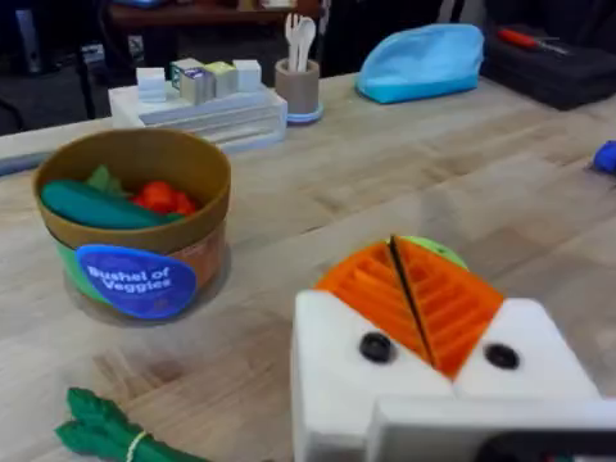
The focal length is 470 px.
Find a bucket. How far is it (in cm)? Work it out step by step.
Pixel: (141, 270)
Opposite edges: (40, 212), (223, 230)
Apparent size = √((223 - 40)² + (230 - 212)²) = 184 px
Physical size ≈ 11.9 cm
Depth = focal length · physical size / apparent size = 470 · 11.9 / 184 = 30.4 cm
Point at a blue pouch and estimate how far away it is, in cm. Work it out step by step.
Pixel: (421, 64)
Opposite edges: (414, 30), (425, 96)
Apparent size = √((425 - 414)² + (96 - 30)²) = 67 px
Physical size ≈ 9.6 cm
Depth = focal length · physical size / apparent size = 470 · 9.6 / 67 = 67.3 cm
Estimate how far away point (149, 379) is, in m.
0.317
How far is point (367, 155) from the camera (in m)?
0.577
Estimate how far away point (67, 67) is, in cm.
300.0
